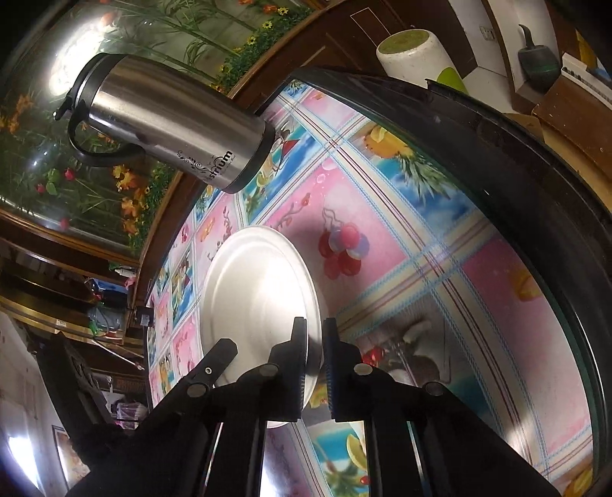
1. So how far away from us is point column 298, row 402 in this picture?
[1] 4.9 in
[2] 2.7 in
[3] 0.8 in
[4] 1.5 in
[2]
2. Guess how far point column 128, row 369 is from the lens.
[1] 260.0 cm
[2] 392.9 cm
[1]
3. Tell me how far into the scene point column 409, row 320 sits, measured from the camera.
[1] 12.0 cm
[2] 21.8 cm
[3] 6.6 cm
[1]
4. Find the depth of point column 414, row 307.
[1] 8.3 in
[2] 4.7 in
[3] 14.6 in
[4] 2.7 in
[2]
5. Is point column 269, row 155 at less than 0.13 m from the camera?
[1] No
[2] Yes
[1]
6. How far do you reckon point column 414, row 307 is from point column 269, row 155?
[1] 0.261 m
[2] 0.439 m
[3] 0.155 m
[1]
